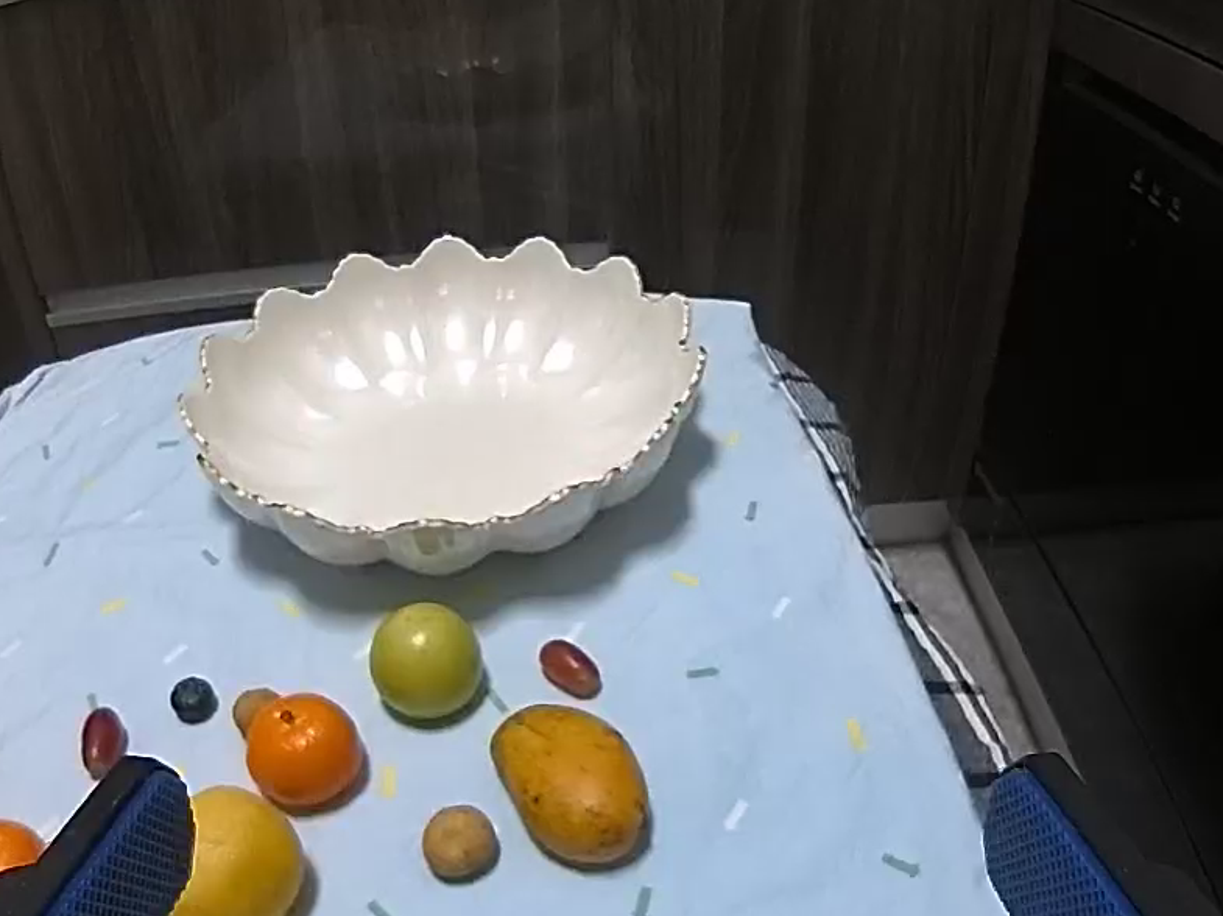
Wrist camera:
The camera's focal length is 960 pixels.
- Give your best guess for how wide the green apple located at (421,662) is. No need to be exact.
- 5 centimeters
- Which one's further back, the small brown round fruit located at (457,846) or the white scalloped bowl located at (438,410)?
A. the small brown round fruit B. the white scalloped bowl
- B. the white scalloped bowl
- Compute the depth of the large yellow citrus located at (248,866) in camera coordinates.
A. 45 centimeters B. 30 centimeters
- B. 30 centimeters
